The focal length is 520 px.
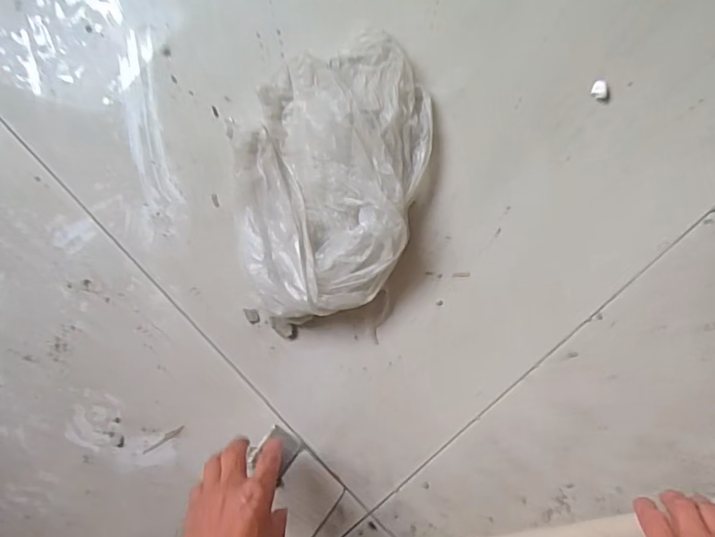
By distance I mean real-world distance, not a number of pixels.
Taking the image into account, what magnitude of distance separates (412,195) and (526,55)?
189 millimetres

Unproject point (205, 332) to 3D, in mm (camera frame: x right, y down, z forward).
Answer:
(-175, 74, 605)

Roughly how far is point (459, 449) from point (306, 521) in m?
0.191

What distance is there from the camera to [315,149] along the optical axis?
21.01 inches

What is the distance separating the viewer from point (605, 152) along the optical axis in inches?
20.74

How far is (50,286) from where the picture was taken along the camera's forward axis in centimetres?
62.3

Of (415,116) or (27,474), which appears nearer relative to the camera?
(415,116)

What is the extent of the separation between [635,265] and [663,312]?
0.186ft

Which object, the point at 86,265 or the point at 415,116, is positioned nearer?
the point at 415,116

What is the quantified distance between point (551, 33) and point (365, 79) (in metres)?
0.200

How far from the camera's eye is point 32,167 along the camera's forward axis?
62.4 centimetres

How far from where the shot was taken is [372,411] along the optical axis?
1.913 feet

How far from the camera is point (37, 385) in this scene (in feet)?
2.068

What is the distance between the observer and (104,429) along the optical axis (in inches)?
24.49

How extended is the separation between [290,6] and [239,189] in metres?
0.208

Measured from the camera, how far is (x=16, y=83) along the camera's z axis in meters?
0.624

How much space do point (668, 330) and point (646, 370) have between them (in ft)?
0.153

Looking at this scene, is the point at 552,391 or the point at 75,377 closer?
the point at 552,391

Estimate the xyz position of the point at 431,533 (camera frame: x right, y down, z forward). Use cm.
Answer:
(8.4, 30.1, 58.7)

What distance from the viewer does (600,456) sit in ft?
1.775

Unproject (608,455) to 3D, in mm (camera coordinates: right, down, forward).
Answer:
(265, 197, 539)
